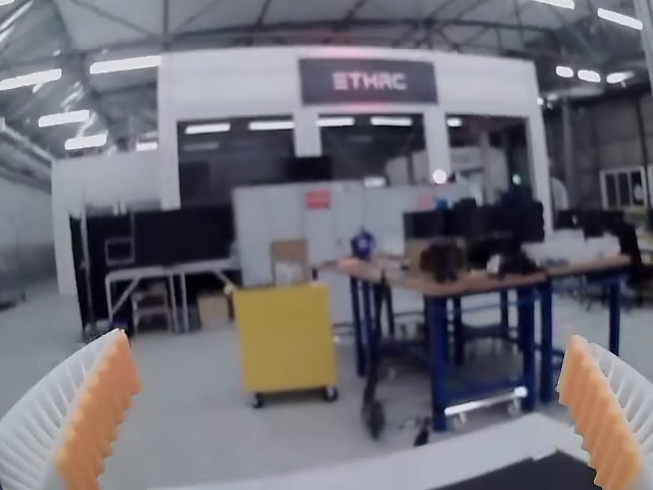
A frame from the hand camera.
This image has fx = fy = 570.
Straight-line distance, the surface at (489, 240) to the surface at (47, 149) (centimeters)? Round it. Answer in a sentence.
The real-world distance between the surface at (489, 240) and the surface at (47, 149) is approximately 694cm.
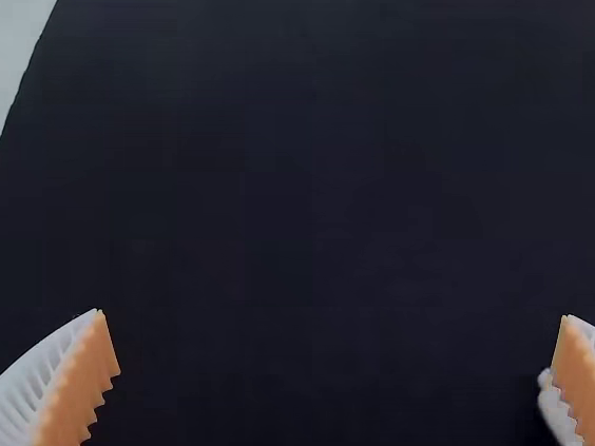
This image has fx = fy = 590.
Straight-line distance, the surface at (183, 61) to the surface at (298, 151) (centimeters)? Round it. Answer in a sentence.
The real-world distance between the surface at (183, 61) and the surface at (298, 151) is approximately 15cm.
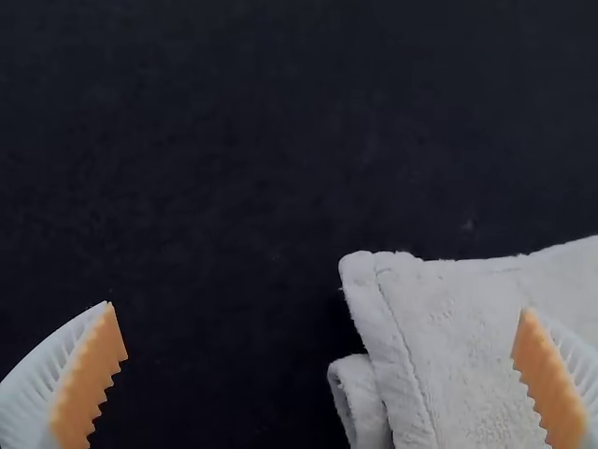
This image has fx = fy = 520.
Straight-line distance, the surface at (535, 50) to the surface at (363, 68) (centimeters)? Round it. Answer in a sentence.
The real-world distance between the surface at (535, 50) and the surface at (363, 68) is approximately 14cm.
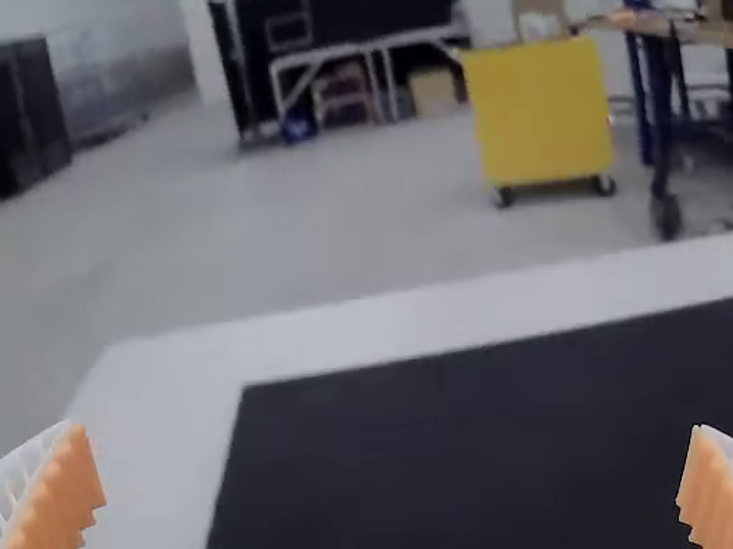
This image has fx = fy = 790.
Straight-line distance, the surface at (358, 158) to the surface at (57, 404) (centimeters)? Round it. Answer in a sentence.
The real-world distance between the surface at (358, 158) and the surface at (57, 404) is approximately 370cm.
